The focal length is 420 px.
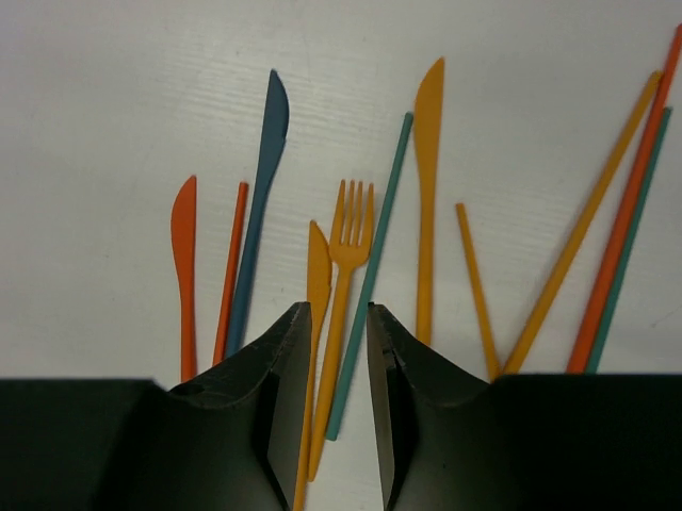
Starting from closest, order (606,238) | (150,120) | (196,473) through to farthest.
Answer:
(196,473)
(606,238)
(150,120)

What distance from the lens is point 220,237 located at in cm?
24.0

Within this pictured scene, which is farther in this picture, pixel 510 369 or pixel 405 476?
pixel 510 369

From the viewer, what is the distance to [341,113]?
0.742 ft

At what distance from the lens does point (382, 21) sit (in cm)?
22.0

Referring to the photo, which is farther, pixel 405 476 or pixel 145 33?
pixel 145 33

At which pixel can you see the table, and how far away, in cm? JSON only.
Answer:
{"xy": [108, 85], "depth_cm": 23.9}

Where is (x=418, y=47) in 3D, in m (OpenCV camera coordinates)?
(0.042, -0.108, 0.219)

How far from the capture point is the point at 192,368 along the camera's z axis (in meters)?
0.249

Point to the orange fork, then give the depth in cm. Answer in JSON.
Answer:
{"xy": [352, 224], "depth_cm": 23.0}

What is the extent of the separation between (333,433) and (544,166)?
0.614ft

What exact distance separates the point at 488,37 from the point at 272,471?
224mm

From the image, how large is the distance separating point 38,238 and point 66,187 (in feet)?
0.121

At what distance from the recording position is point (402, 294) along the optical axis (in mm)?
231

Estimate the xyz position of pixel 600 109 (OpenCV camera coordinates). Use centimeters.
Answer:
(13.4, -7.4, 21.2)

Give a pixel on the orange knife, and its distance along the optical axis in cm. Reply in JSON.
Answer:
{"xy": [318, 256], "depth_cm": 23.4}

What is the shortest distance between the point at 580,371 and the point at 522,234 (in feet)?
0.260

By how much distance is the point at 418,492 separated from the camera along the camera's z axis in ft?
0.216

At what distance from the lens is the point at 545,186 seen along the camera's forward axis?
21.8cm

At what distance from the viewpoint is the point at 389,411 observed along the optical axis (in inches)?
3.17
